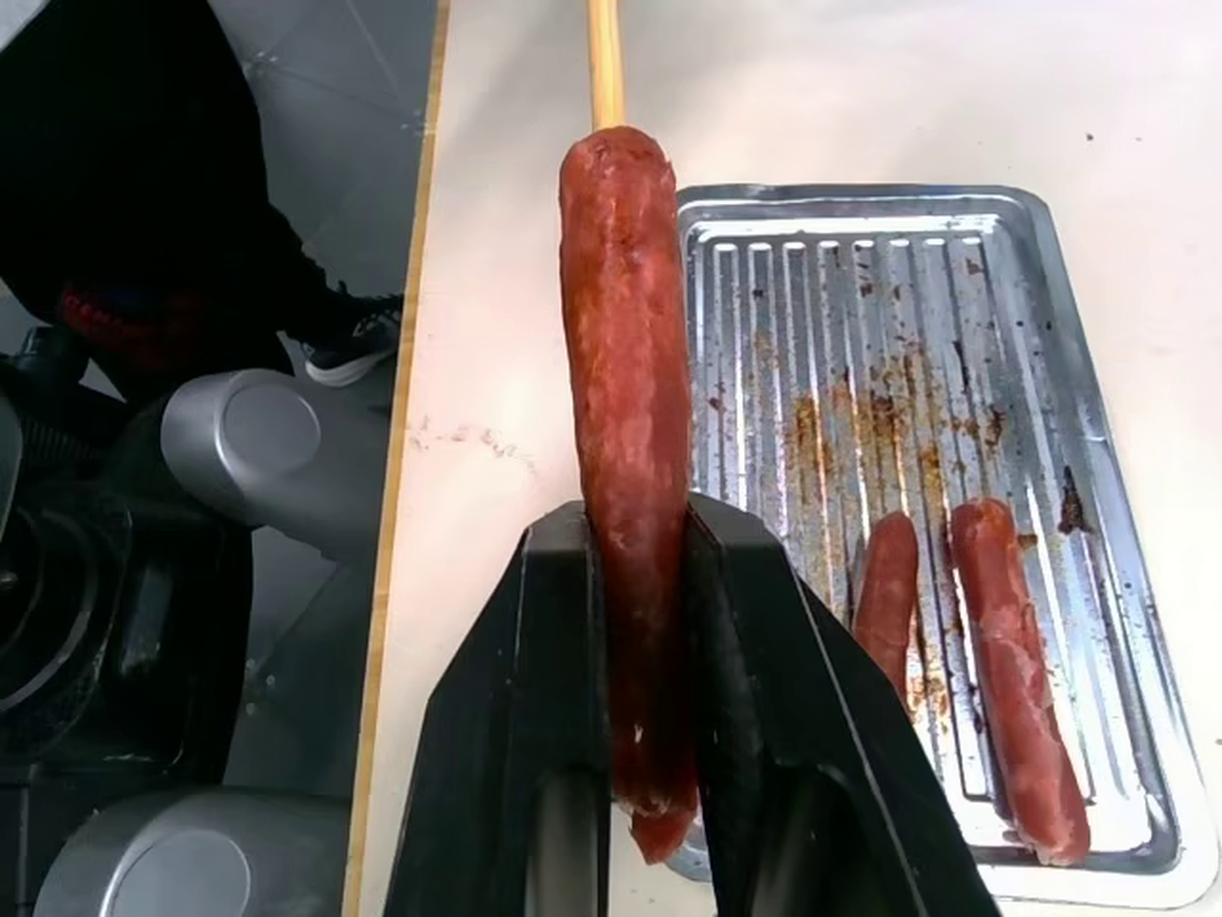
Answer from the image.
[request] What's the minimum gripper opening that fits around the slim glossy reddish-brown sausage?
[reply] 0.5 inches.
[request] How long is it, the slim glossy reddish-brown sausage?
[reply] 3.7 inches.
